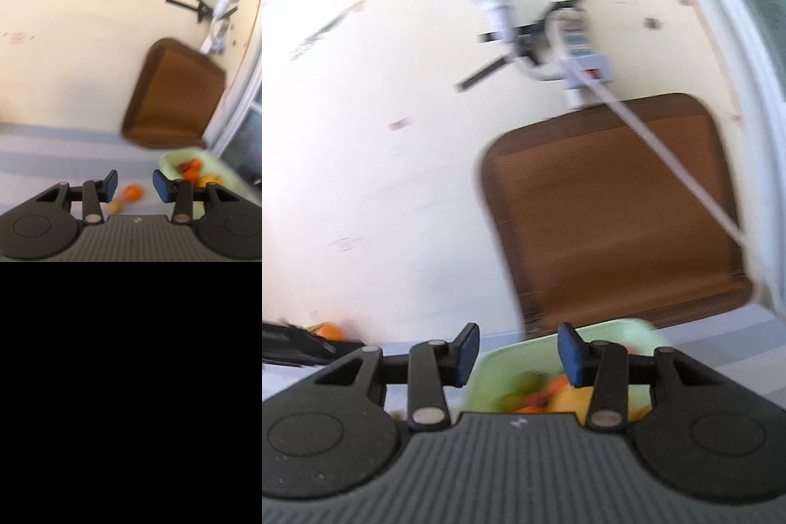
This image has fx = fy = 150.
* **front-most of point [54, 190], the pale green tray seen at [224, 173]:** Point [54, 190]
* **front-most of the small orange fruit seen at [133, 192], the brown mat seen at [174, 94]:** The small orange fruit
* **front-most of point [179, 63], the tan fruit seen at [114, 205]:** The tan fruit seen at [114, 205]
